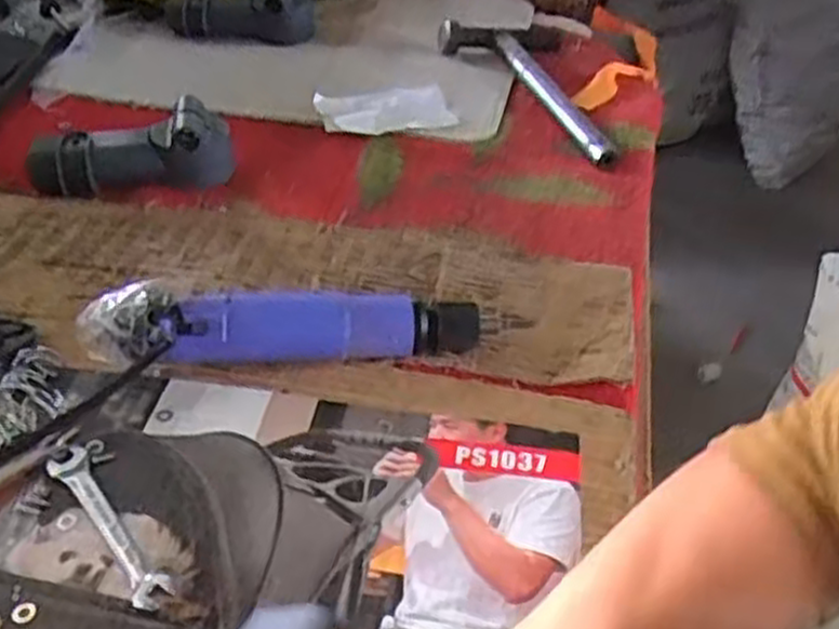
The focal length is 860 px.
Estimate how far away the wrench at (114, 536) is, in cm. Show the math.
Edge pixels: (56, 451), (159, 607)
Real size across the view: about 9.6 cm
Size in the image = sqrt((159 - 56)^2 + (607 - 451)^2) = 187 px
Distance from the camera = focal length * real size / size in the image = 860 * 9.6 / 187 = 44.1 cm
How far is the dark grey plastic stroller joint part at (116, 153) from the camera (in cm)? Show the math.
Edge pixels: (32, 185), (229, 128)
Real size across the view: about 17.1 cm
Size in the image = sqrt((229 - 32)^2 + (185 - 128)^2) = 205 px
Distance from the camera = focal length * real size / size in the image = 860 * 17.1 / 205 = 71.7 cm
